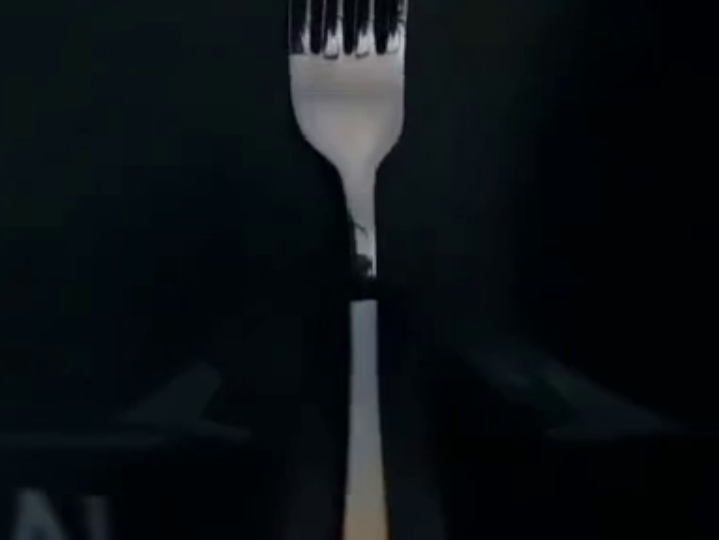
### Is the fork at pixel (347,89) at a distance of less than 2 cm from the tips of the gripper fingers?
No

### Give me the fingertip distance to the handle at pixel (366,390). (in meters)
0.014

